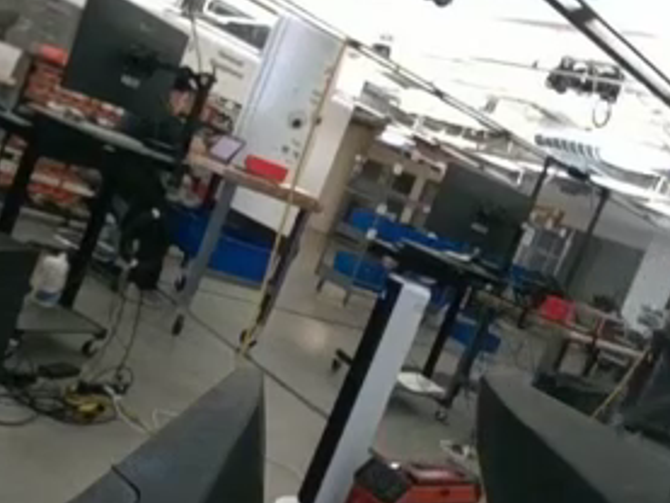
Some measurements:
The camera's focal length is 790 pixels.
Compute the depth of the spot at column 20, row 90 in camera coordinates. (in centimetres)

Close to 264.3 centimetres.

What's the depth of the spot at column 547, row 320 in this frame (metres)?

3.790 metres from the camera.

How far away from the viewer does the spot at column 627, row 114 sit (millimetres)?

Roughly 4770 millimetres.

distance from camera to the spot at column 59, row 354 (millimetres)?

I'd estimate 2772 millimetres.

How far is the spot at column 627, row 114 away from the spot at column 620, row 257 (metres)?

approx 0.855 metres

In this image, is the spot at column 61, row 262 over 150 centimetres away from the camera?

Yep.

